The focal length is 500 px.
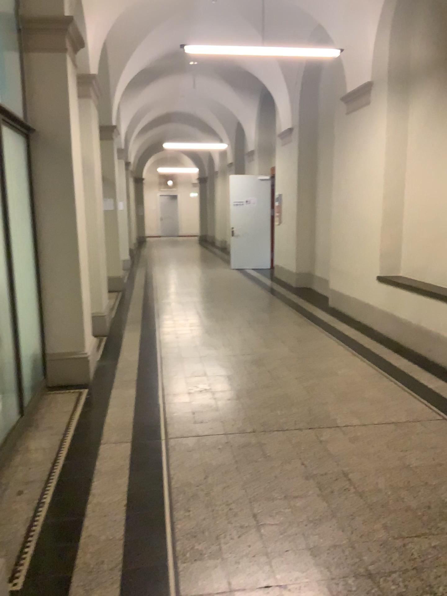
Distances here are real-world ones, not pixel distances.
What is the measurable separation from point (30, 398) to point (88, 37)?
139 inches

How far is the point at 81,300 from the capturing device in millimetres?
4527

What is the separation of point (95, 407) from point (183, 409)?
70 centimetres

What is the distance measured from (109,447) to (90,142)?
9.79 ft

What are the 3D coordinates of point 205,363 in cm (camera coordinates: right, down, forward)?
(-17, 69, 480)

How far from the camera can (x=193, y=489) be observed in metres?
2.73

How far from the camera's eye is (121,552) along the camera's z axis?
2.24 m

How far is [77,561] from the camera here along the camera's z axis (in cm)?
219

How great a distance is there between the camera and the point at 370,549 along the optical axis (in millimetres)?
2240

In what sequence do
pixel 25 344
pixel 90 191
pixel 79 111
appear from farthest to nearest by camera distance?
pixel 90 191
pixel 79 111
pixel 25 344

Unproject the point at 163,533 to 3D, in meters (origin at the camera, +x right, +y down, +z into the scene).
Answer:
(-0.28, 1.15, 2.36)

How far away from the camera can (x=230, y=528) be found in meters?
2.40

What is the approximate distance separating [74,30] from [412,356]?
13.8 ft

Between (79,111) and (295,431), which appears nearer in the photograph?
(295,431)

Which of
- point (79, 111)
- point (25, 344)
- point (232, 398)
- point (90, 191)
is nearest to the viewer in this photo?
point (25, 344)

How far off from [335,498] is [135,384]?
2188 millimetres

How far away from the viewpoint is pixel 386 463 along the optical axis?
297 centimetres

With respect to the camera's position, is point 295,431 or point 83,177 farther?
point 83,177

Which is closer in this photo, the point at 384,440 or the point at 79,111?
the point at 384,440

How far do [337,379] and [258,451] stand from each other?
4.92ft

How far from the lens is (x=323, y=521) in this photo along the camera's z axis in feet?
7.99

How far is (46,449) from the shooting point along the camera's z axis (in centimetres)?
318

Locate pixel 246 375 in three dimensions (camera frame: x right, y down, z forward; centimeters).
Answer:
(22, 76, 452)
